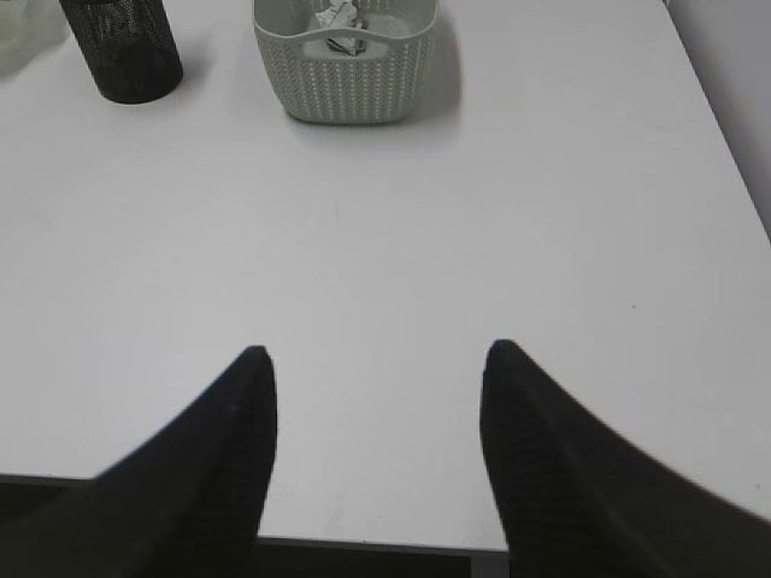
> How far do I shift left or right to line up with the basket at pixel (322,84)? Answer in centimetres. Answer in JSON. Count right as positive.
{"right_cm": -4.0}
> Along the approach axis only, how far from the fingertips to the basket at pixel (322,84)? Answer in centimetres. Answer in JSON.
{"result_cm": 38.8}
